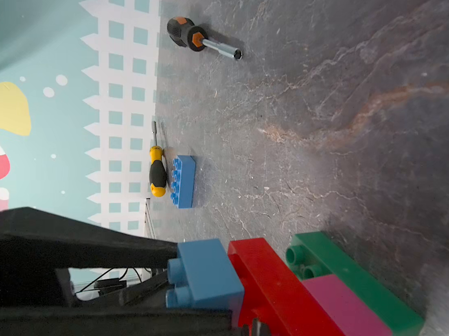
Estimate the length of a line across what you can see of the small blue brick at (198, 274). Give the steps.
Real span ≈ 3.2 cm
Edge pixels: (167, 267), (243, 286)
Span in the image = √((243 - 167)² + (286 - 267)²) = 78 px
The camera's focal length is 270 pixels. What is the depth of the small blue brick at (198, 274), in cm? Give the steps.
Depth = focal length · real span / span in the image = 270 · 3.2 / 78 = 11.1 cm
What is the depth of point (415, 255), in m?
0.111
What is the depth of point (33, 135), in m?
0.630
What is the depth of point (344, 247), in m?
0.144
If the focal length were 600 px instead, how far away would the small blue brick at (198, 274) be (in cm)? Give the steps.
Depth = focal length · real span / span in the image = 600 · 3.2 / 78 = 24.6 cm
